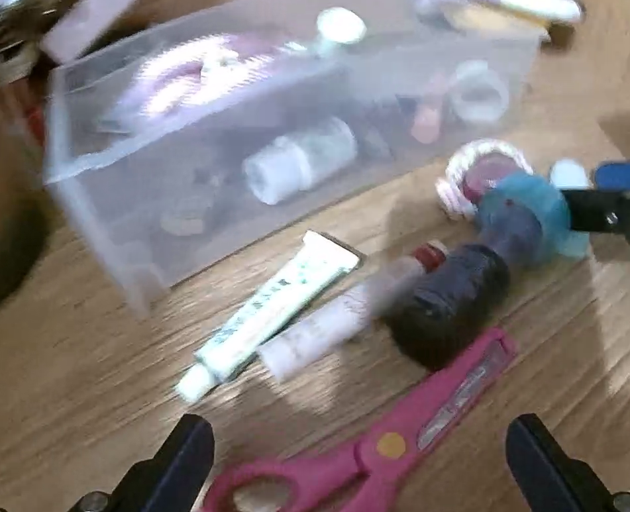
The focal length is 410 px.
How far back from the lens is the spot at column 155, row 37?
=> Around 22.7 cm
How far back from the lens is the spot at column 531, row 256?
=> Around 14.1 cm
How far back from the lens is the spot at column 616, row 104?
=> Around 28.2 cm
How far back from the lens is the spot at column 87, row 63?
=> Around 21.0 cm
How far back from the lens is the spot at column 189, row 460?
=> Around 8.8 cm
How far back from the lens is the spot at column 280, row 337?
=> Around 13.7 cm
